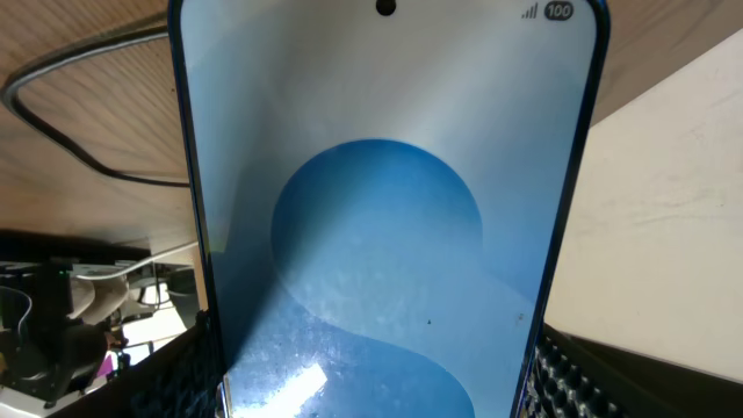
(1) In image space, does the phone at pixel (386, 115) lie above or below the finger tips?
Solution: Above.
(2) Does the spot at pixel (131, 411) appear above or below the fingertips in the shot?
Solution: Below.
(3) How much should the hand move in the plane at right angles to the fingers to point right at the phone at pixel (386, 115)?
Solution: Right 0.3 cm / up 5.7 cm.
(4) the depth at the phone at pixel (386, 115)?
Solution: 7.1 cm.
